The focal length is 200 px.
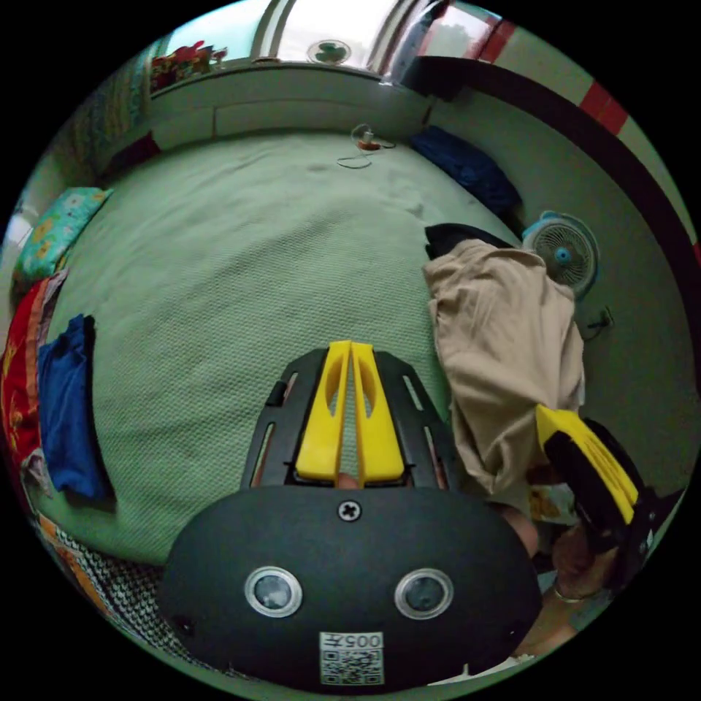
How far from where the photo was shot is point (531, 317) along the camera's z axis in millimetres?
233

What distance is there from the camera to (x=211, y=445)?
24.5 cm

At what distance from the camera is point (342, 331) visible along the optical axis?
345 mm

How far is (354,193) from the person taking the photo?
523 millimetres

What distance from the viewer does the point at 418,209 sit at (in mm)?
565

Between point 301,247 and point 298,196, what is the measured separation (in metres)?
0.24

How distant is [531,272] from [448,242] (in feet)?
0.57

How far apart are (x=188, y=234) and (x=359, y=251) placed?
417 millimetres

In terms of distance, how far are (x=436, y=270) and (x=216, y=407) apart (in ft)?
1.43

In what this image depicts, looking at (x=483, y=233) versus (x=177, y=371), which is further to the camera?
(x=483, y=233)

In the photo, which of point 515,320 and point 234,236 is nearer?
point 515,320

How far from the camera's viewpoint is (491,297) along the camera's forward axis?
0.875ft

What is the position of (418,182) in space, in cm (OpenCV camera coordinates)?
(27.7, -75.9, 68.9)

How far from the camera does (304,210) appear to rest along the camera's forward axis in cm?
43.8

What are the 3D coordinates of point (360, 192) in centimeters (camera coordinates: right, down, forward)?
(1.7, -52.1, 53.5)

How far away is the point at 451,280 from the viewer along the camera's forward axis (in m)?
0.32

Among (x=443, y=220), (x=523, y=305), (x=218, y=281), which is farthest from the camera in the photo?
(x=443, y=220)

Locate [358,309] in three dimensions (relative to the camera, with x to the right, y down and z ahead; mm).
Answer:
(7, -84, 366)

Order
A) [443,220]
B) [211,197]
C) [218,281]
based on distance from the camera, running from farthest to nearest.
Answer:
[443,220], [211,197], [218,281]

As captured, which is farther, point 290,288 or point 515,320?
point 290,288

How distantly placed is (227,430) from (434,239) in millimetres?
515

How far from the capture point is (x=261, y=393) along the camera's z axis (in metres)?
0.29

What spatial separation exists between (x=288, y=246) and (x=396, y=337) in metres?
0.29
